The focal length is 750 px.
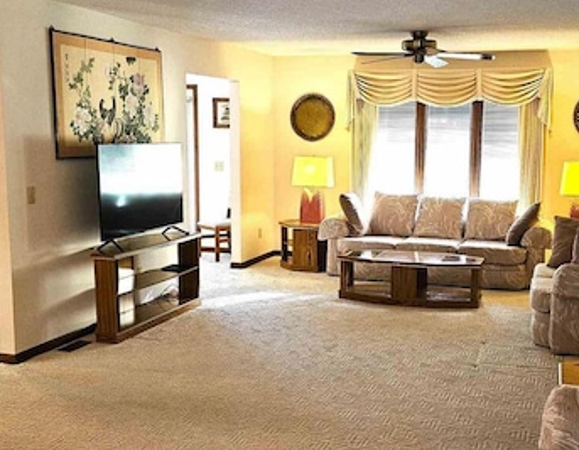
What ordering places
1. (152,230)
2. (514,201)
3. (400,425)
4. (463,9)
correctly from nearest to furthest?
(400,425) → (463,9) → (152,230) → (514,201)

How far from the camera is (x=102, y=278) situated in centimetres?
555

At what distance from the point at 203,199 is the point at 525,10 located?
5.58 meters

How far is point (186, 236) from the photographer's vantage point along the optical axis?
6.56m

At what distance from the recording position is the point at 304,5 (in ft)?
17.2

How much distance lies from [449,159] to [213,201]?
3.26m

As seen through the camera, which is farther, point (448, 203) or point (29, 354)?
point (448, 203)

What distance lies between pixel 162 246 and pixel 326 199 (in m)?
3.23

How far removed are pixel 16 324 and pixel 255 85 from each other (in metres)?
4.31

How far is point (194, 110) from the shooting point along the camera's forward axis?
9.58 metres

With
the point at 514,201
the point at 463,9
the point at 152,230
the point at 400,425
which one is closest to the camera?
the point at 400,425

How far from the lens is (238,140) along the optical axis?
27.3 ft

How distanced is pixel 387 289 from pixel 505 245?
127cm

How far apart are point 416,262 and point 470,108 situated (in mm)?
2428

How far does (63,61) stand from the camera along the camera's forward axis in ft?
17.9

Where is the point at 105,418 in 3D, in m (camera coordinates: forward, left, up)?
(4.10, 0.97, -1.04)

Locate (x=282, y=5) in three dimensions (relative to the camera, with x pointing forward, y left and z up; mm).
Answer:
(5271, 37, 1519)

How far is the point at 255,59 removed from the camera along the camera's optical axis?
334 inches

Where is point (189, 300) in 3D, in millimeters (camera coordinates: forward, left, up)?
(6832, 878, -683)

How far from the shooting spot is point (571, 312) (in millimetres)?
4964

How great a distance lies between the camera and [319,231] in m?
8.05

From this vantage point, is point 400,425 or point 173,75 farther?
point 173,75
